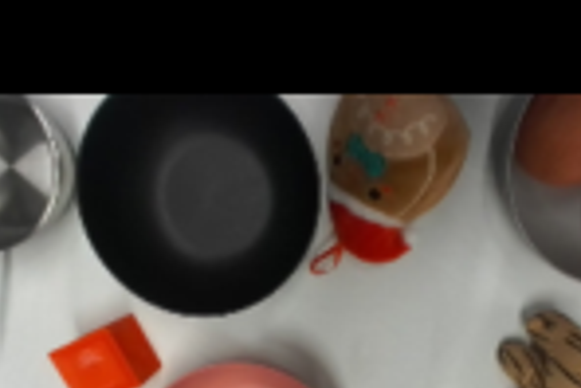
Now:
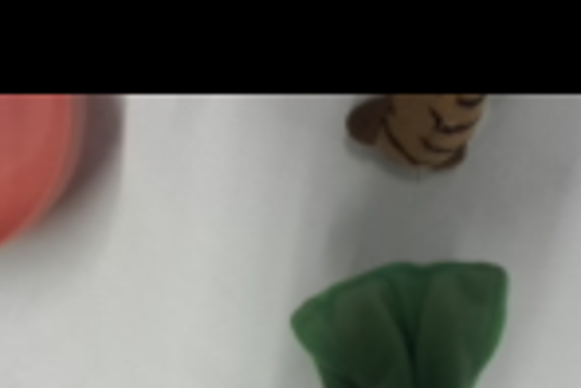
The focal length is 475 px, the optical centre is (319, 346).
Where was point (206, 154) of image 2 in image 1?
out of view
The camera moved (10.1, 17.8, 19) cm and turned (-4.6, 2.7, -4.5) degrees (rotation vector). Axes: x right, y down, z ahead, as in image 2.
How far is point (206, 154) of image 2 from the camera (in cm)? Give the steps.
Match in image 1: out of view, so can't triangulate
Depth by eye ≈ 27.0 cm
